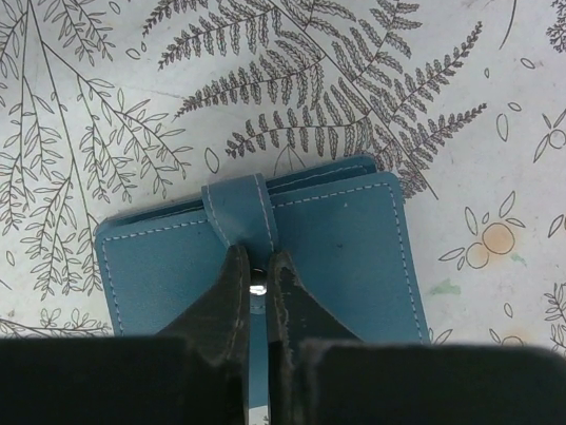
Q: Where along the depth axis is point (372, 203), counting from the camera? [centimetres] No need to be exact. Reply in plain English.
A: It's 15 cm away.
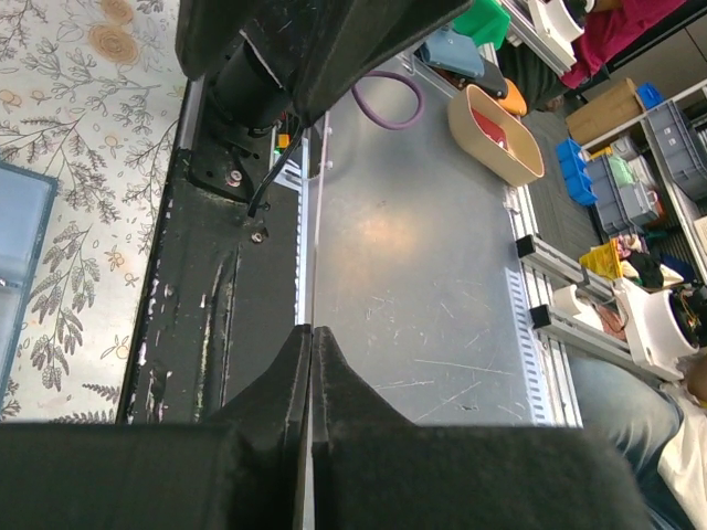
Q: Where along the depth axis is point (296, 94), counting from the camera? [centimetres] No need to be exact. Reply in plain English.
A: It's 13 cm away.
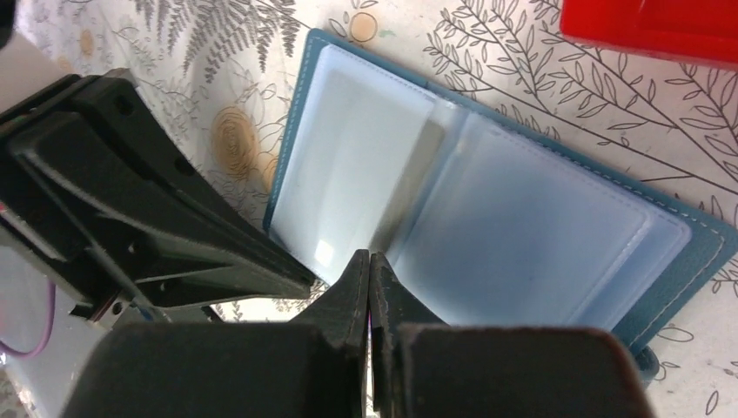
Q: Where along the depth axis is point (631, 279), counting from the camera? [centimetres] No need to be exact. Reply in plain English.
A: It's 10 cm away.
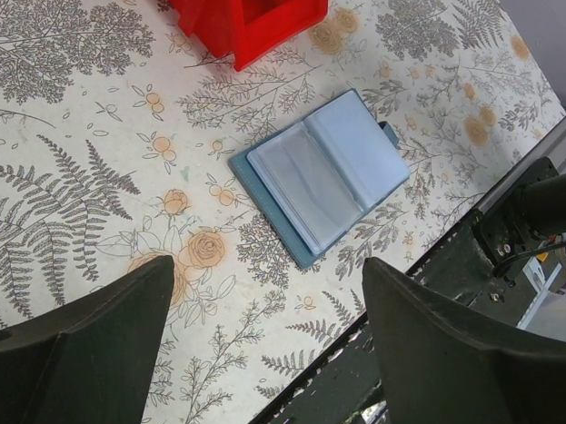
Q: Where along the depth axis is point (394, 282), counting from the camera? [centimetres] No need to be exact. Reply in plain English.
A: It's 11 cm away.
